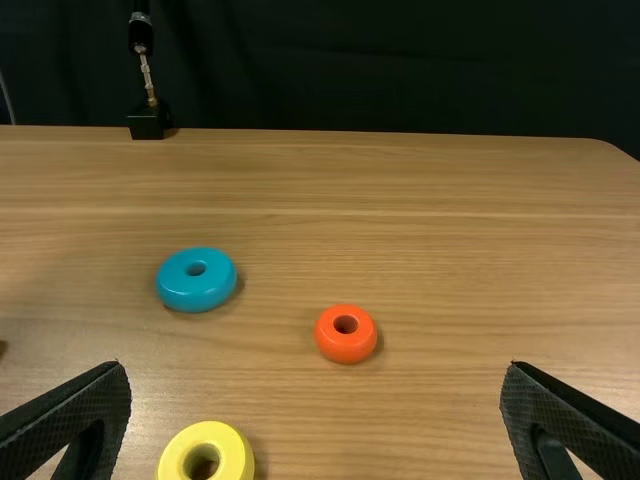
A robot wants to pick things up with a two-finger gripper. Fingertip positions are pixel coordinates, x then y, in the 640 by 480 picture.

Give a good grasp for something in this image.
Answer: [[144, 297], [248, 274]]

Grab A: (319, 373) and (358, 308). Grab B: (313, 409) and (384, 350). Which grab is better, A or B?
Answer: A

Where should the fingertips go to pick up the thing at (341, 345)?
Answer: [[300, 335], [389, 347]]

